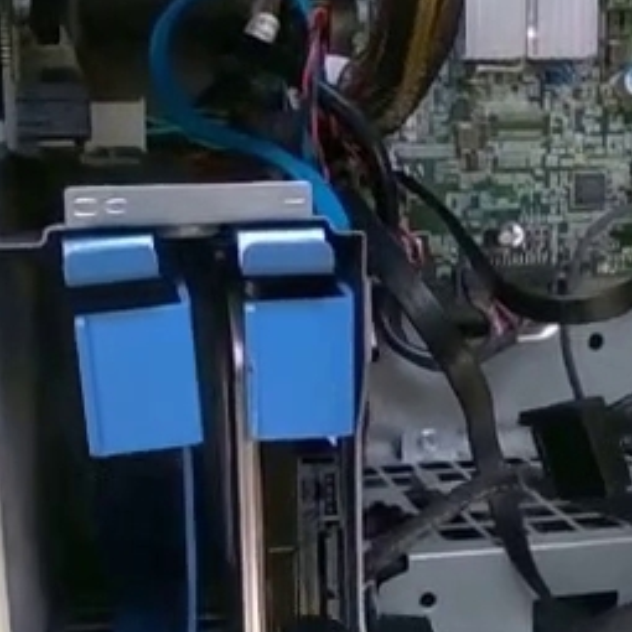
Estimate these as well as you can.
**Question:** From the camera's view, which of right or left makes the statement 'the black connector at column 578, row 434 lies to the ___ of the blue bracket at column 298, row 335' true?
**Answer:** Right.

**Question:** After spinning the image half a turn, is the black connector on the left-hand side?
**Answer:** Yes.

